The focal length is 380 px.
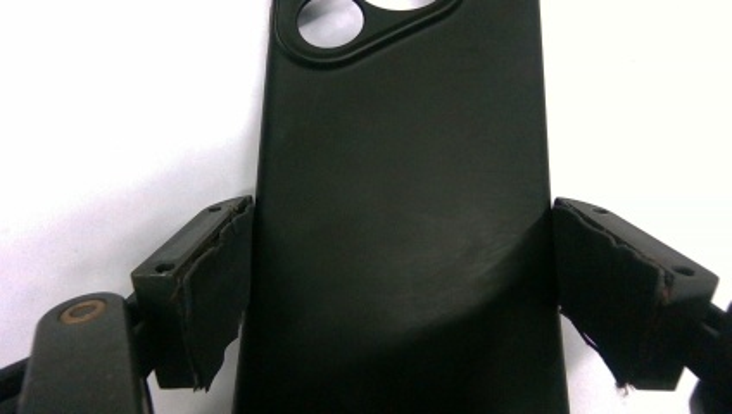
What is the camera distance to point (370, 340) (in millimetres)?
82

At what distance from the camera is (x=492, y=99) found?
92 mm

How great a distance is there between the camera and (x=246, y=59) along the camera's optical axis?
112 millimetres

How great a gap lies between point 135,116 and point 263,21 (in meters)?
0.047

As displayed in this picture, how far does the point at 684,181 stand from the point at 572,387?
0.220 ft

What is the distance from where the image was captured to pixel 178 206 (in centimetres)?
10.2

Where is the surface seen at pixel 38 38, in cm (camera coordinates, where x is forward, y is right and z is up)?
(11.2, -9.9, 5.1)

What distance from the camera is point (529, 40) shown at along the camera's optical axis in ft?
0.317

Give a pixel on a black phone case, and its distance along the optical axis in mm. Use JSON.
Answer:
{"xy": [397, 214], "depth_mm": 86}

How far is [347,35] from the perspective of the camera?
98 mm

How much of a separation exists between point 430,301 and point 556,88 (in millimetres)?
76

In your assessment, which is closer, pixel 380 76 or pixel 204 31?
pixel 380 76

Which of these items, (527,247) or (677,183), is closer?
(527,247)

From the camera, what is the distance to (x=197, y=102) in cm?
10.9

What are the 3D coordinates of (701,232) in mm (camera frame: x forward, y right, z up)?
(103, 93, -7)

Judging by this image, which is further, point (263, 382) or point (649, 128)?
point (649, 128)

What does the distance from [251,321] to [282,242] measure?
19 mm

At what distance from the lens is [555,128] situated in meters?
0.108
